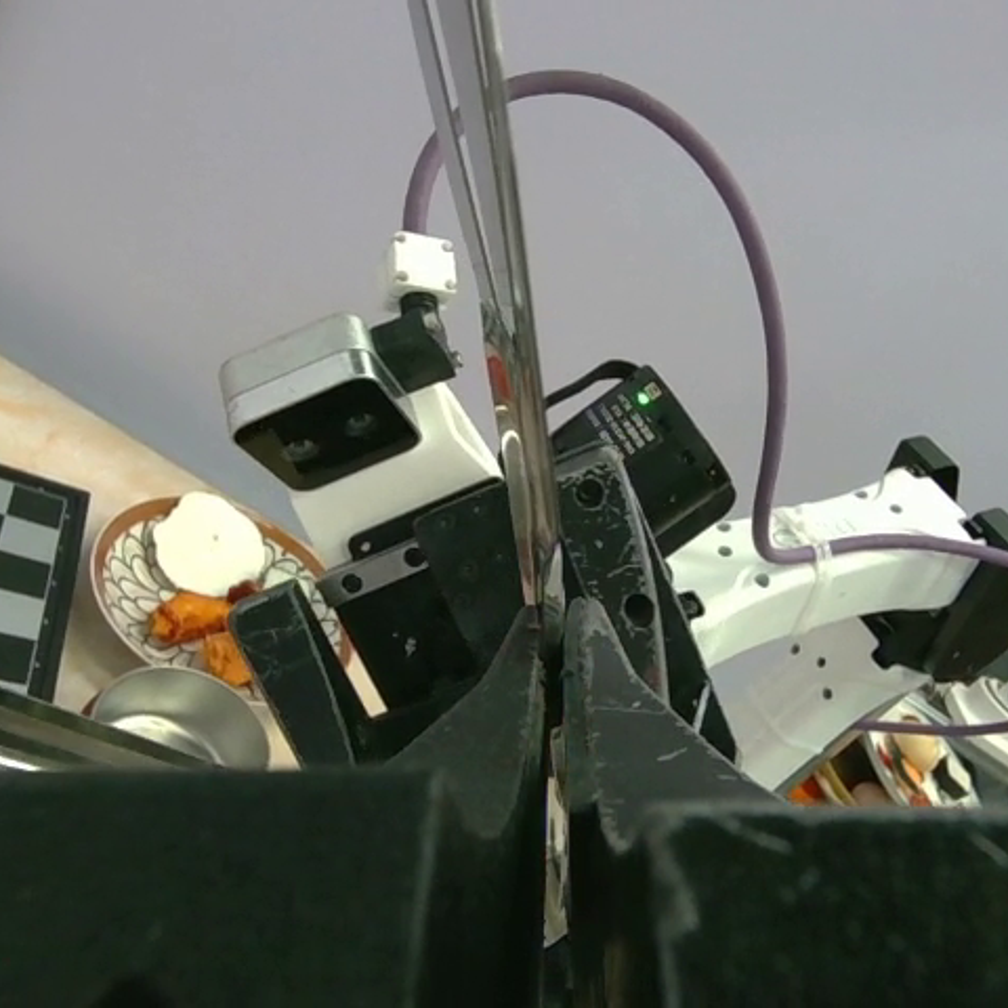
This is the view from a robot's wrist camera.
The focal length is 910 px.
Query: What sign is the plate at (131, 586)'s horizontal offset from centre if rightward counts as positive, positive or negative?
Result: Negative
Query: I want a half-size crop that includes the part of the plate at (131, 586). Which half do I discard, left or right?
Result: Right
